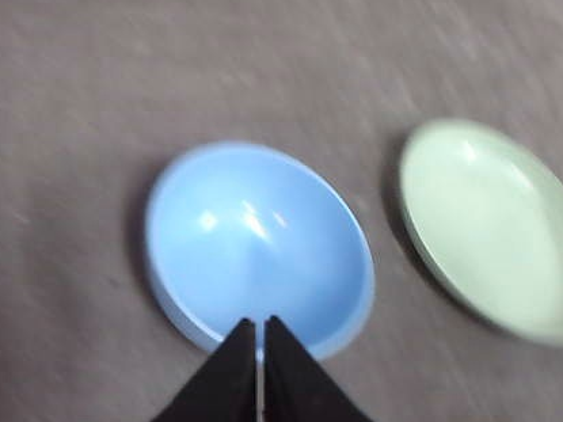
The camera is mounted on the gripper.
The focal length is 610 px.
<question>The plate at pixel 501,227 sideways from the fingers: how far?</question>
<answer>right 0.202 m</answer>
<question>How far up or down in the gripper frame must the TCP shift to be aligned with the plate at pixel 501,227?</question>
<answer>down 0.143 m</answer>
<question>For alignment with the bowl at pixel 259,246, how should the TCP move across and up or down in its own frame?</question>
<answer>left 0.002 m, then down 0.104 m</answer>
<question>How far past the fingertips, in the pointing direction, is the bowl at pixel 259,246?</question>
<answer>0.255 m</answer>
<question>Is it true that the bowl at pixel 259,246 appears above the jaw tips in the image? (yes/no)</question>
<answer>yes</answer>
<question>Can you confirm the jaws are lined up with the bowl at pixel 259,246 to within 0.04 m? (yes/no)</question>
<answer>no</answer>
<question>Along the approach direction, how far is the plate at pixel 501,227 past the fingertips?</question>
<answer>0.372 m</answer>
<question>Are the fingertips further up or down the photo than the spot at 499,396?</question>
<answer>up</answer>
